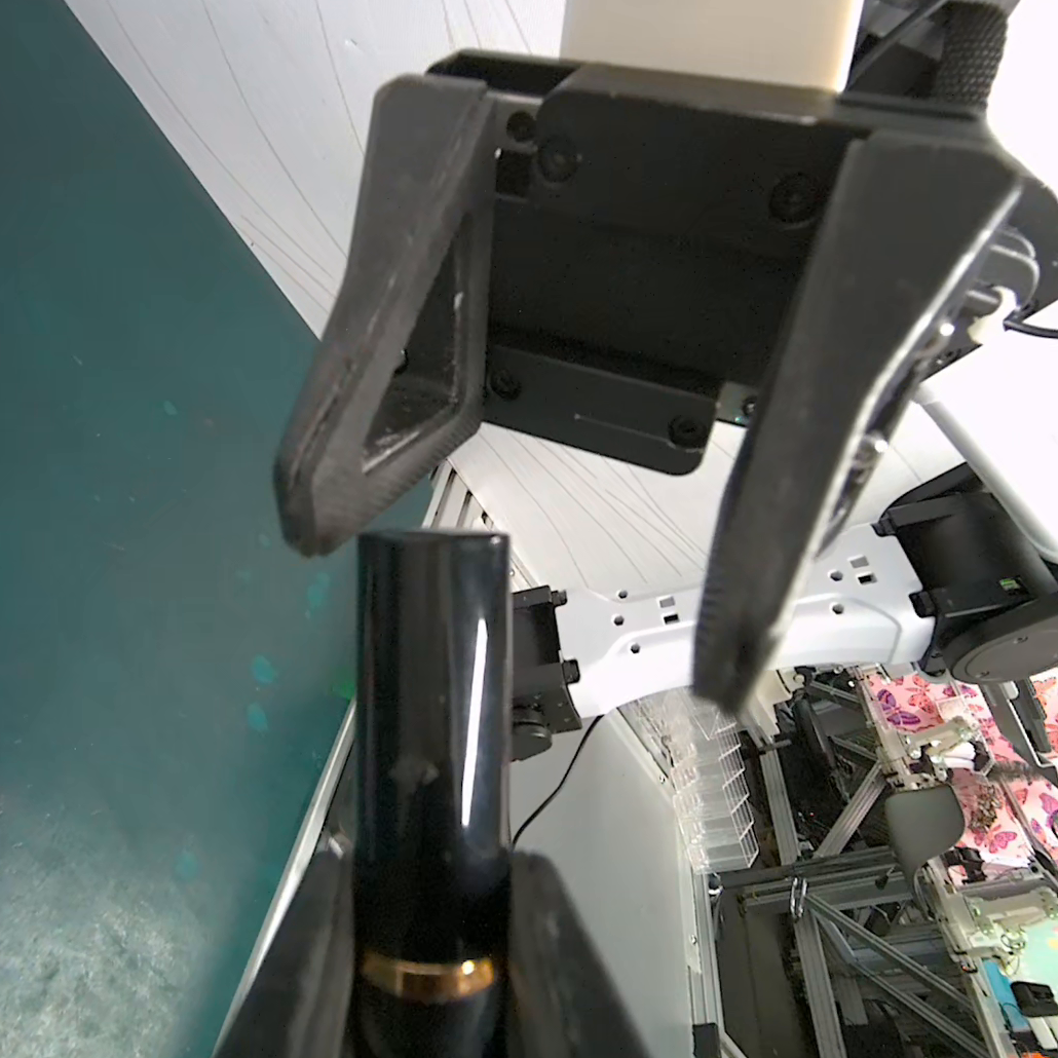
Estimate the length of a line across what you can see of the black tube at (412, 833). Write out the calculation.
Physical span ≈ 1.7 cm
Edge pixels: (357, 833), (508, 835)
Apparent span = √((508 − 357)² + (835 − 833)²) = 151 px
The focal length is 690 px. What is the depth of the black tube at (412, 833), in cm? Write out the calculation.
Distance from the camera = focal length × physical span / apparent span = 690 × 1.7 / 151 = 7.8 cm
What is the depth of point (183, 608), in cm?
40.0
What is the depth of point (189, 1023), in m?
0.31
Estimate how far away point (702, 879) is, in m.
0.84
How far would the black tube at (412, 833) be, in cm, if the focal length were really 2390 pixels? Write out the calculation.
Distance from the camera = focal length × physical span / apparent span = 2390 × 1.7 / 151 = 26.9 cm
